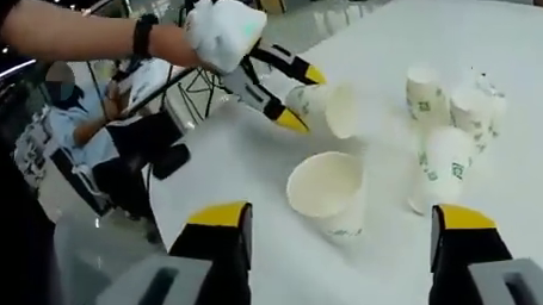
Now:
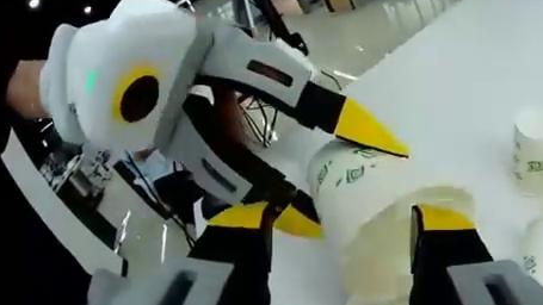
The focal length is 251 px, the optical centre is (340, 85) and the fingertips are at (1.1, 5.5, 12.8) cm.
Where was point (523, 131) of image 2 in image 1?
[411, 78]
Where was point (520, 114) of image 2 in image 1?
[412, 70]
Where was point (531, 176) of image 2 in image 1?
[422, 116]
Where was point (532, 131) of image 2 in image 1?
[419, 78]
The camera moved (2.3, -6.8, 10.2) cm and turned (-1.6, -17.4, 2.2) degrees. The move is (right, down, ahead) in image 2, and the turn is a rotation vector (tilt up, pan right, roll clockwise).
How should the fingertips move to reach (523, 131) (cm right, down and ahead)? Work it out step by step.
In image 1: (411, 78)
Lens distortion: too large to triangulate
Depth: about 18.8 cm
Right of the camera: about 17.3 cm
Down from the camera: about 4.3 cm
Offset = (right, down, depth) - fingertips = (17.3, 4.3, 18.8) - (1.1, 5.5, 12.8) = (16.2, -1.2, 6.0) cm
If I closed now, would that point be between the fingertips? no
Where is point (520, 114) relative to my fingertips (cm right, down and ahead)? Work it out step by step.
In image 1: (412, 70)
Lens distortion: too large to triangulate
Depth: about 20.5 cm
Right of the camera: about 18.3 cm
Down from the camera: about 3.0 cm
Offset = (right, down, depth) - fingertips = (18.3, 3.0, 20.5) - (1.1, 5.5, 12.8) = (17.2, -2.5, 7.7) cm
If I closed now, would that point be between the fingertips? no
